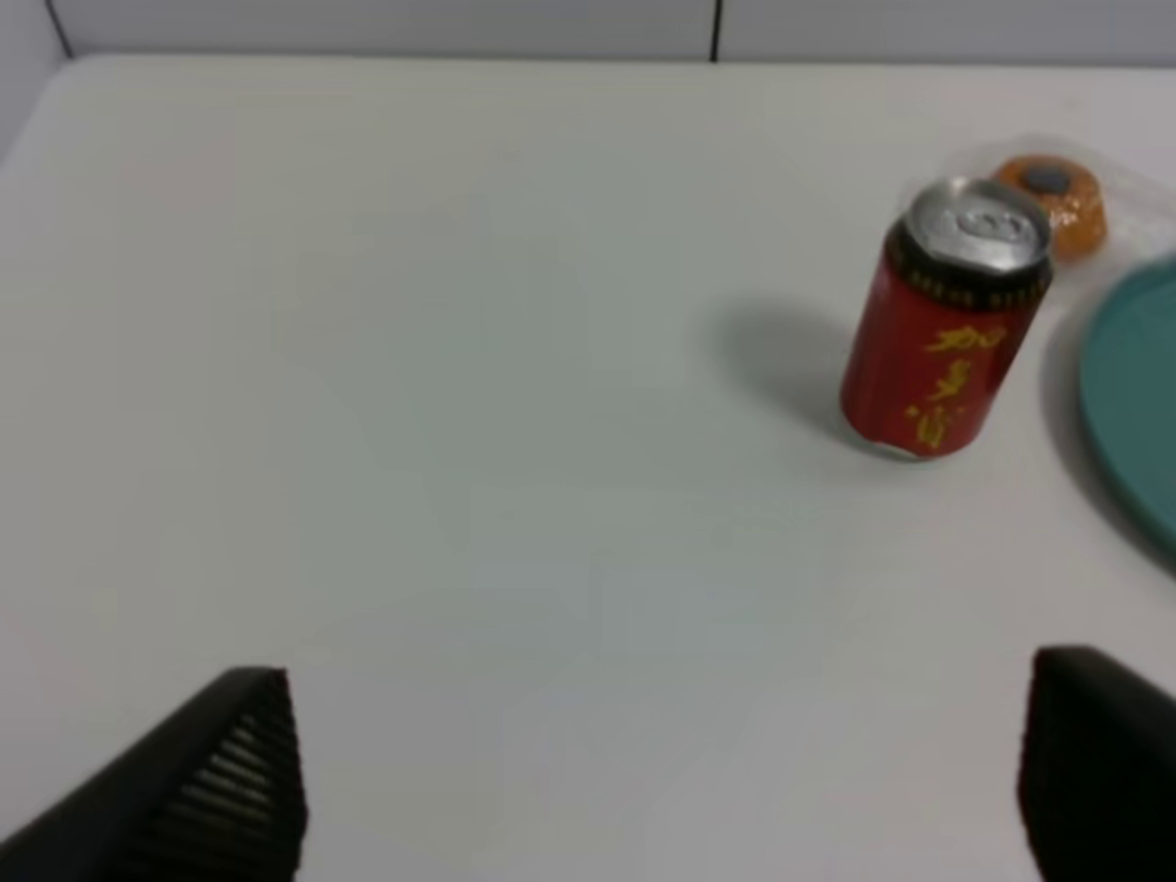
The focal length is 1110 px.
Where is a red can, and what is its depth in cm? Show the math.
Position in the image: (947, 322)
Opposite edges: (904, 453), (994, 181)
Span in pixels = √((994 − 904)² + (453 − 181)²) = 287 px
Physical span ≈ 12.0 cm
Depth = focal length × physical span / span in pixels = 1110 × 12.0 / 287 = 46.4 cm
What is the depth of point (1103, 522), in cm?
47.8
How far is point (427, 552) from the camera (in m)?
0.454
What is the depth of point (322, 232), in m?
0.576
